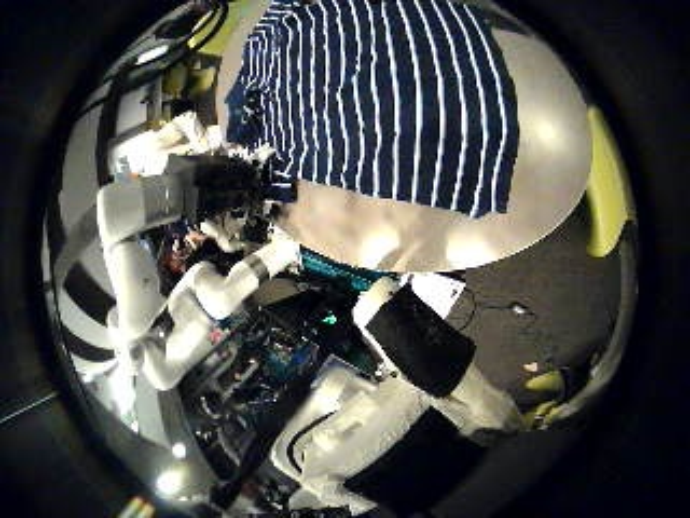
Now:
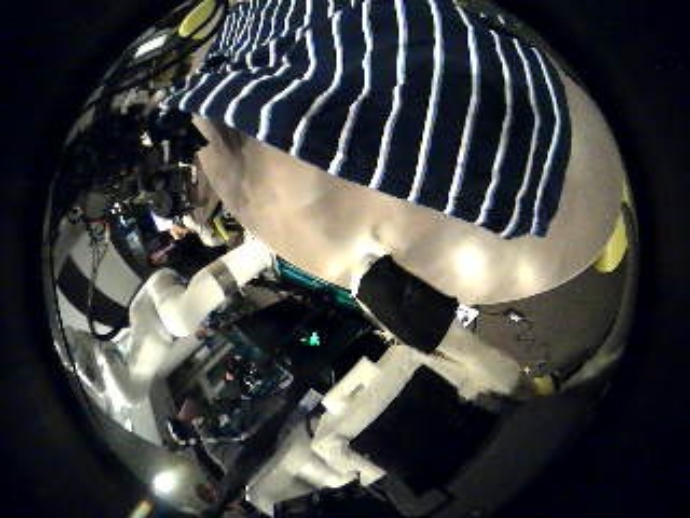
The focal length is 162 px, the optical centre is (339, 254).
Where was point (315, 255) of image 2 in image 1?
[338, 242]
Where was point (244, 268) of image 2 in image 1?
[275, 262]
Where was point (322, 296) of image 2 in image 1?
[339, 284]
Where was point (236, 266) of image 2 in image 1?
[268, 259]
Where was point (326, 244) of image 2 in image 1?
[347, 233]
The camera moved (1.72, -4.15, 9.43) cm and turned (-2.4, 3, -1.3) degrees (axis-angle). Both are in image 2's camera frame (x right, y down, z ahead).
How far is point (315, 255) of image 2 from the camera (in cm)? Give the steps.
Match in image 1: (338, 242)
Lens distortion: small
Without the rotation = (338, 242) rotated by (2.4, -3, 1.3) degrees = (330, 235)
Shift in y = 235 - 255 = -20 px
Pixels from centre = 235 - 254 = -19 px
Depth = (focal length × move down - pixels from centre × move ahead) / shift = (162 × (-4.15) - (-19) × 9.43) / (-20) = (-672.3 - (-179.17)) / (-20) = -493.13 / (-20) = 24.7 cm
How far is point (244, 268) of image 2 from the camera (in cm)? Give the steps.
Match in image 1: (275, 262)
Lens distortion: too large to triangulate
Estimated depth ≈ 36.8 cm
